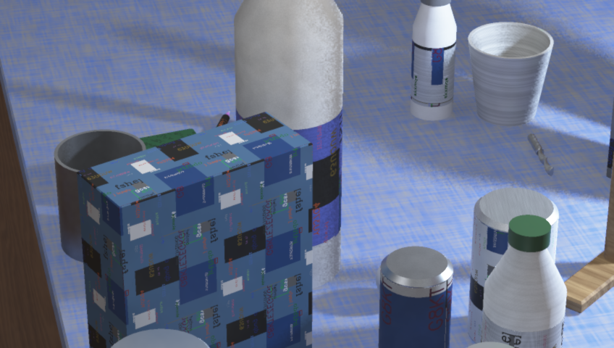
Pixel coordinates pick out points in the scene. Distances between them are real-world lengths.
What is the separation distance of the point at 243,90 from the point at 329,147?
8.6 cm

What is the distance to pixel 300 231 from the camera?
1344 mm

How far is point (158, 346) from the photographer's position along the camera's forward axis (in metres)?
1.24

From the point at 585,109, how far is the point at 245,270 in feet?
1.95

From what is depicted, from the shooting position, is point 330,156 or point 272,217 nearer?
point 272,217

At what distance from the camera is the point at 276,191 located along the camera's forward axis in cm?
131.3

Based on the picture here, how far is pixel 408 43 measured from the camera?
1.94 m

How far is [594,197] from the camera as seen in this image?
5.434 ft

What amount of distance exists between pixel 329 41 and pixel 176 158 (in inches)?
7.58

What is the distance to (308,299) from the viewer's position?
1379 mm

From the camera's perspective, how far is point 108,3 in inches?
79.94

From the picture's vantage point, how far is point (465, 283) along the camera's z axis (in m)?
1.53

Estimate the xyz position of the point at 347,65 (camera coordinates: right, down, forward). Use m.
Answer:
(0.042, -0.114, 1.893)

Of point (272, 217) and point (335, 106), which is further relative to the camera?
point (335, 106)

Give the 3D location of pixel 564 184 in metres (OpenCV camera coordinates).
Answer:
(0.240, 0.010, 1.677)

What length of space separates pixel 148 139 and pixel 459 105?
1.103 ft

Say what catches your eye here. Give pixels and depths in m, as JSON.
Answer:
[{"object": "cup", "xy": [508, 70], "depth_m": 1.735}, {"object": "bottle", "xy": [525, 290], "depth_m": 1.276}]
